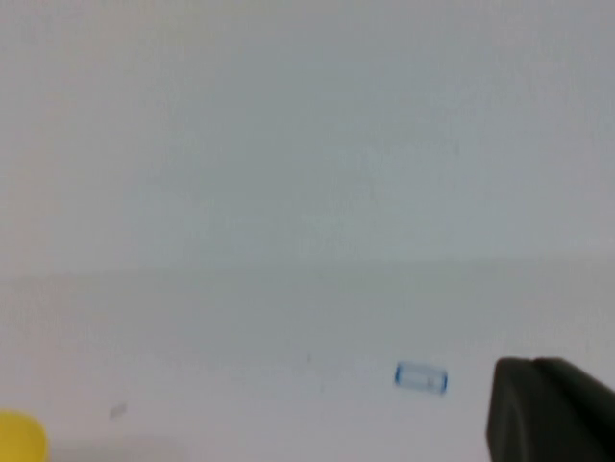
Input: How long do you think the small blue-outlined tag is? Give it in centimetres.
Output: 3.8 centimetres
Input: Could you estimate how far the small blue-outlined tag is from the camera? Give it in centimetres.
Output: 43.2 centimetres
